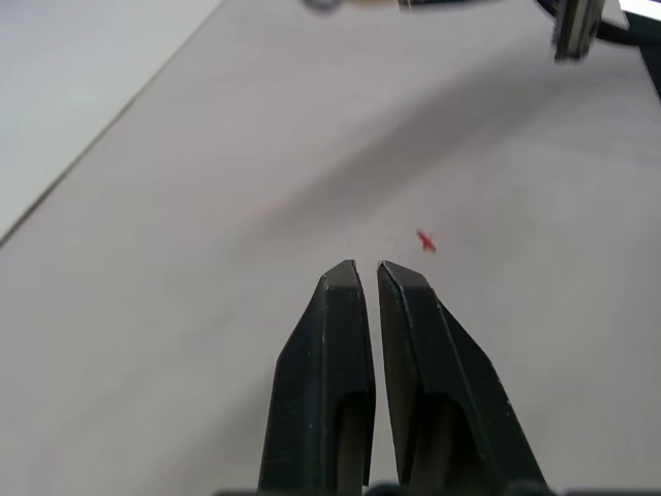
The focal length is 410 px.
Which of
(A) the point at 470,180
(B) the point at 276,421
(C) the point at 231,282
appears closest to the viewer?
(B) the point at 276,421

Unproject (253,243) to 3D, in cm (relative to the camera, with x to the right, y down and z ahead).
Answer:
(-3.7, -0.3, 19.8)

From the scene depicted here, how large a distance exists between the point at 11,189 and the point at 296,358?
21.6 centimetres

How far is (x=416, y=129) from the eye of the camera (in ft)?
0.83

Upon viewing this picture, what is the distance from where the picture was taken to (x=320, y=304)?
7.5cm

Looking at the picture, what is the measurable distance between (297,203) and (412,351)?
158 mm

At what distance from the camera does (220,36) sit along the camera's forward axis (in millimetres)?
304

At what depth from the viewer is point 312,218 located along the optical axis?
210 mm

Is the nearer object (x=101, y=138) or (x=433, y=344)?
(x=433, y=344)

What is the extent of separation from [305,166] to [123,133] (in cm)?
10.9

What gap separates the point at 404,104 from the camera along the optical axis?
0.875ft

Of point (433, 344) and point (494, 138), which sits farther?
point (494, 138)

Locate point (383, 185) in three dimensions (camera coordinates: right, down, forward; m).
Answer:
(0.029, -0.035, 0.226)

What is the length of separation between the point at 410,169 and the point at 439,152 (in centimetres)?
2.5

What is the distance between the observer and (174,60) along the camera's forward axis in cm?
28.3

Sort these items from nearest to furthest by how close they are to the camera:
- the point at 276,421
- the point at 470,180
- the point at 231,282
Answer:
the point at 276,421
the point at 231,282
the point at 470,180

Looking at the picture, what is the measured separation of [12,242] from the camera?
187 millimetres

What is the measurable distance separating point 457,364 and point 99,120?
10.11 inches

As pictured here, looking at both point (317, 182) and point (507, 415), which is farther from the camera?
point (317, 182)

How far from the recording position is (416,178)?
0.23 metres

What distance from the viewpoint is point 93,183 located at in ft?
0.70

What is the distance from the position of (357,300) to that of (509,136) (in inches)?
8.72

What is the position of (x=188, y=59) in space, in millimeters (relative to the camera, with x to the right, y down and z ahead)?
(-100, -134, 285)
